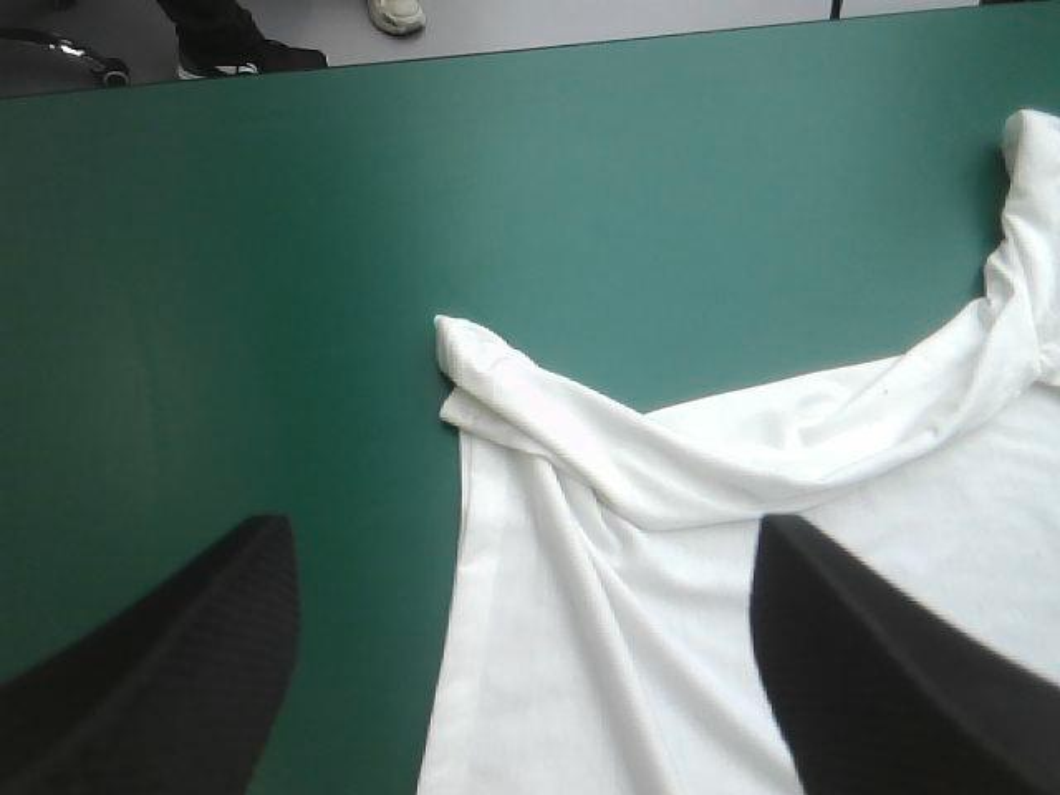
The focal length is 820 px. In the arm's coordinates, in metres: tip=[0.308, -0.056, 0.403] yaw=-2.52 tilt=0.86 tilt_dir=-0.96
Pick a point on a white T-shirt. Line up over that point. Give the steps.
White T-shirt: pixel (602, 674)
Spot straight below the gripper: (527, 734)
Offset right in the picture ~ 0.037 m
Offset up in the picture ~ 0.025 m
Picture right, in the arm's axes = (cos(yaw), sin(yaw)) = (cos(-2.52), sin(-2.52)) = (-0.813, -0.582)
Picture up, in the arm's axes = (-sin(yaw), cos(yaw)) = (0.582, -0.813)
Move = offset right * picture right + offset up * picture up = 0.037 * (-0.813, -0.582) + 0.025 * (0.582, -0.813) = (-0.016, -0.042) m
Goal = tip + move = (0.308, -0.056) + (-0.016, -0.042) = (0.292, -0.098) m
Distance to move = sqrt((-0.016)**2 + (-0.042)**2) = 0.045 m
Lined up to begin with (within 0.02 m)? 0.045 >= 0.02, so no
